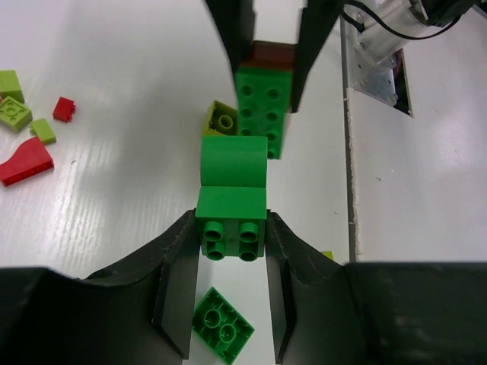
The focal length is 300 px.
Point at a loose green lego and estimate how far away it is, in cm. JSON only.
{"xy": [222, 323], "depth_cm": 21.6}
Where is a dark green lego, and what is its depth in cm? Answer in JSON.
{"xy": [232, 204], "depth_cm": 13.4}
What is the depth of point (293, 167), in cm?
31.6
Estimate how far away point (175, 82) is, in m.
0.279
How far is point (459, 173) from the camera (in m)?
0.462
